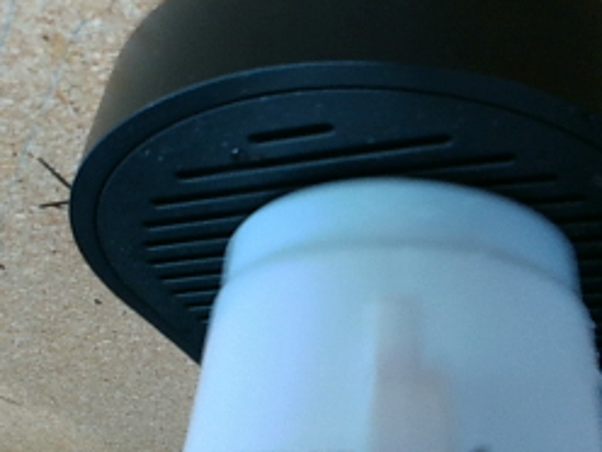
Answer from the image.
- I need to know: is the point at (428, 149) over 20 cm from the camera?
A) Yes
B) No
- B
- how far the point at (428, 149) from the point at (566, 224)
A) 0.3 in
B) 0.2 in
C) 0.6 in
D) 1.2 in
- D
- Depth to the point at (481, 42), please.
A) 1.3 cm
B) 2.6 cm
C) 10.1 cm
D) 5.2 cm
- C
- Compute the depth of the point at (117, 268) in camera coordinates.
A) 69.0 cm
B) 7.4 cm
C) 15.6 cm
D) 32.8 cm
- C
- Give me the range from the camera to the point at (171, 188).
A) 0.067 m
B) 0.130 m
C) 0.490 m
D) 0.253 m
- B
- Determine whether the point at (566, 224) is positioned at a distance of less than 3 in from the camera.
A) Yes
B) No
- B
